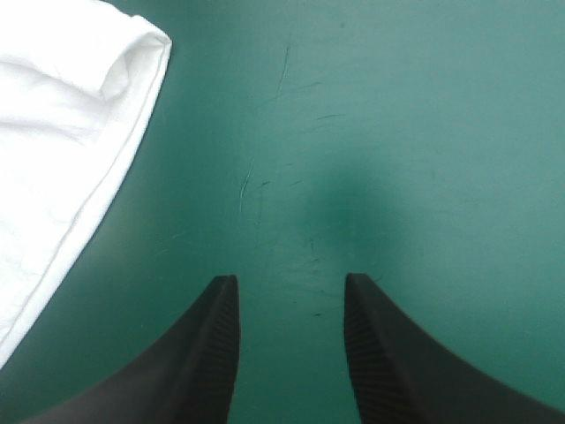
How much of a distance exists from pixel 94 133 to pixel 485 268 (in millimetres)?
255

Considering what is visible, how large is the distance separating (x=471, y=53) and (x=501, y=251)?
116 mm

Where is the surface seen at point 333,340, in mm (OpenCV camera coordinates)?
(32, 93, 273)

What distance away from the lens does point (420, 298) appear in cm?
26.4

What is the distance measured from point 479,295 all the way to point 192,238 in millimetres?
179

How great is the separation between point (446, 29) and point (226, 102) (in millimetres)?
137

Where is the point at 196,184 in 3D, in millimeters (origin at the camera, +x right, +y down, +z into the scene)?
(-55, -5, 280)

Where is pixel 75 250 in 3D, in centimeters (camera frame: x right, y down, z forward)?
(-13.6, 3.9, 29.0)

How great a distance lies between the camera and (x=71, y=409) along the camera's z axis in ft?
0.21

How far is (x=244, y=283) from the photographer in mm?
279

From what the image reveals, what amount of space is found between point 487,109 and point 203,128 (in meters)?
0.17

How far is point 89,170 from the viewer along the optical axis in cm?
28.5

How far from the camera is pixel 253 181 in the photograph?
27.5 cm

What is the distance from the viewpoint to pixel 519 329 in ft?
0.84

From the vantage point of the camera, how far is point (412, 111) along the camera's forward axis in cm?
26.0

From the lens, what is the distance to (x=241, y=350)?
11.11 inches

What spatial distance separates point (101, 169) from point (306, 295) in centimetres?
15.5

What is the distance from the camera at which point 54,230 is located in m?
0.29
